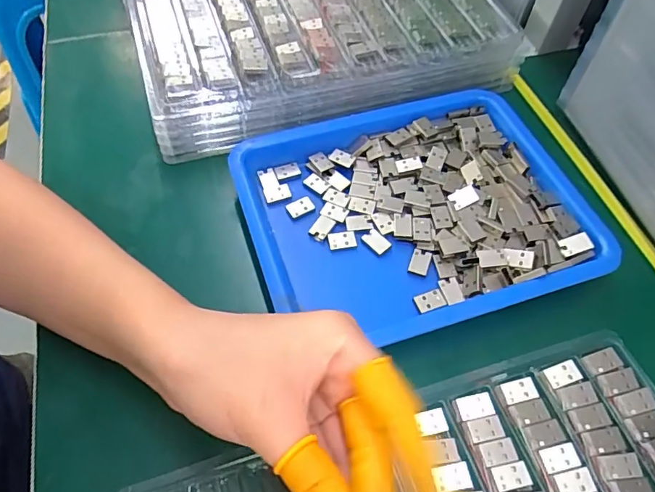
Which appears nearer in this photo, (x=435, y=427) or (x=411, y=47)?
(x=435, y=427)

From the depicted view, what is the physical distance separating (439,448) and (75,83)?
17.09 inches

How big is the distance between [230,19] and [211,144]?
11.1cm

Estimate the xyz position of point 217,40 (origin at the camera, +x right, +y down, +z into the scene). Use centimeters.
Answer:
(-8.5, -16.0, 37.7)

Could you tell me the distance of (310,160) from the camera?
0.357m

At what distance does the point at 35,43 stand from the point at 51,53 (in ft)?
3.155

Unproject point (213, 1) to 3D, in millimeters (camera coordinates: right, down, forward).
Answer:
(-96, -206, 409)

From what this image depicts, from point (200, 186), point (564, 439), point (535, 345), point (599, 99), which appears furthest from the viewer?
point (599, 99)

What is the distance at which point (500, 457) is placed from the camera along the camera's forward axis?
0.836 ft

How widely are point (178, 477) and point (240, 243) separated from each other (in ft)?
0.486

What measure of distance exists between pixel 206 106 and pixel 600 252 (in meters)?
0.279

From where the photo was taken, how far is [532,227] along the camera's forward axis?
1.061 ft

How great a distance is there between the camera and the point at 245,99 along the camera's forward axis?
1.155ft

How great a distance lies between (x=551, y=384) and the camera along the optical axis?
0.277 meters

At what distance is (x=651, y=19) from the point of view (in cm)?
35.0

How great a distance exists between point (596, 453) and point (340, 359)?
0.162 meters

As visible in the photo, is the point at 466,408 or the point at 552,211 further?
the point at 552,211

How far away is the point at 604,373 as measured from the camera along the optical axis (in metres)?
0.279

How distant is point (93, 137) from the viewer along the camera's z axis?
43.4 centimetres

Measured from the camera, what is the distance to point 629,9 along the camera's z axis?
33.6 centimetres

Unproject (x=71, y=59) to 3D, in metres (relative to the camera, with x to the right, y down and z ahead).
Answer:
(-0.240, -0.175, 0.451)

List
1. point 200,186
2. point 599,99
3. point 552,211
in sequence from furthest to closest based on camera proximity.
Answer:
1. point 599,99
2. point 200,186
3. point 552,211
